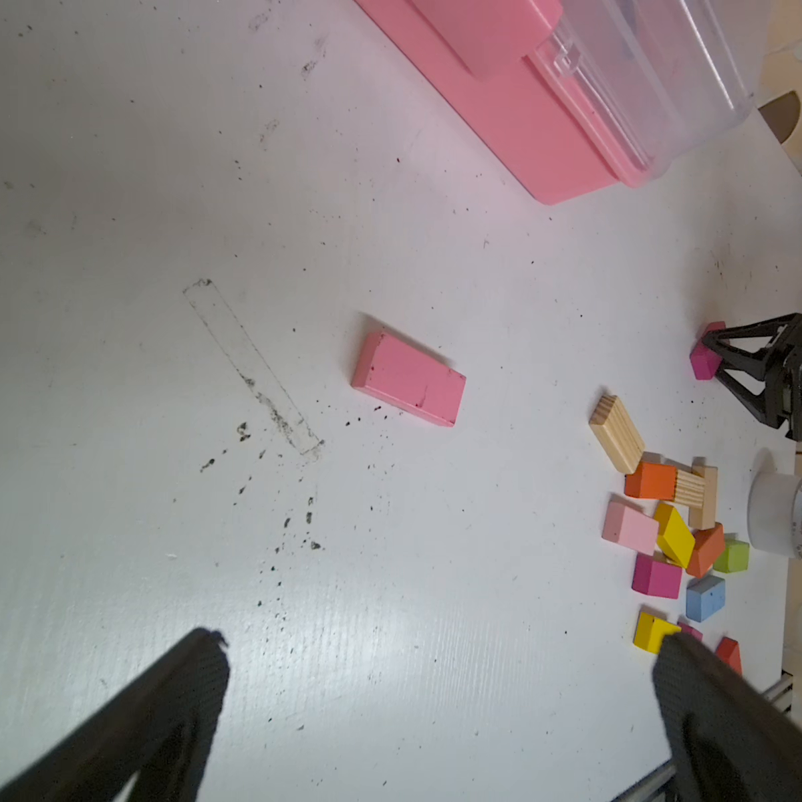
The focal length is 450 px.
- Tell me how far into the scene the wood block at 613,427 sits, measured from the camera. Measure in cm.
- 34.9cm.
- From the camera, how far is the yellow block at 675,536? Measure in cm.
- 41.3cm.
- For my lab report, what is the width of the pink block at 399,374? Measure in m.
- 0.030m.
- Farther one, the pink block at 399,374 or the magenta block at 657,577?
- The magenta block.
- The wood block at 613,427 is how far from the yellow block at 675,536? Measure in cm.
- 14.2cm.
